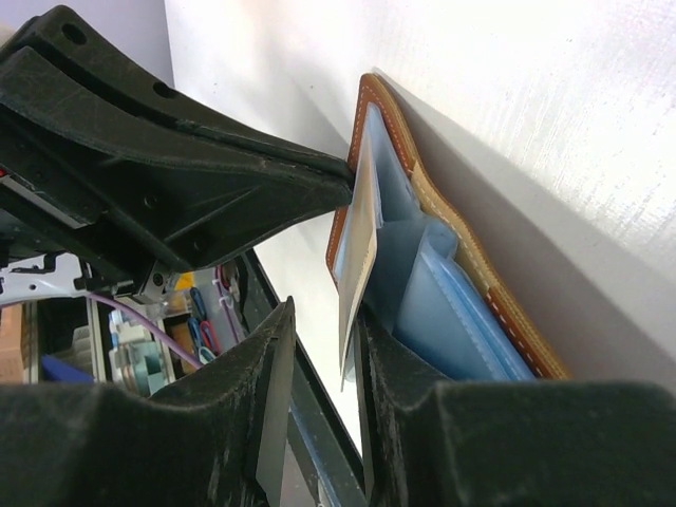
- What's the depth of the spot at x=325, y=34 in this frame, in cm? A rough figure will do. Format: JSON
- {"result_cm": 18}
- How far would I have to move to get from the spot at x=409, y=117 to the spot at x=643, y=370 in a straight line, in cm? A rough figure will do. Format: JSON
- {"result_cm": 10}
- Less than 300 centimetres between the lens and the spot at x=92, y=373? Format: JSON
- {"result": true}
